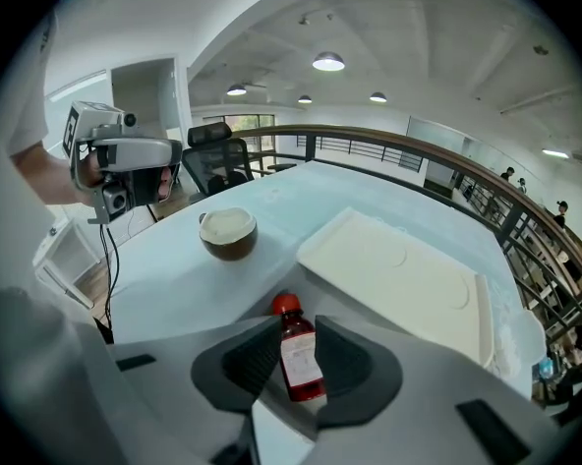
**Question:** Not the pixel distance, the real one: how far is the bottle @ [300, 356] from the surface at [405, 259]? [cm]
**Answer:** 17.0 cm.

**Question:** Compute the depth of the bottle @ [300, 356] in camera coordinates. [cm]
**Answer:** 10.9 cm.

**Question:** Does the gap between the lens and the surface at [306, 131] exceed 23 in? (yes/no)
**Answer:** Yes.

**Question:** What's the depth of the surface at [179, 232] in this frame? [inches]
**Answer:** 13.4 in.

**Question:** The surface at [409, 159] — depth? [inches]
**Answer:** 176.7 in.

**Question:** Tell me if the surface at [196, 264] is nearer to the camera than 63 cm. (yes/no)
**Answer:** Yes.

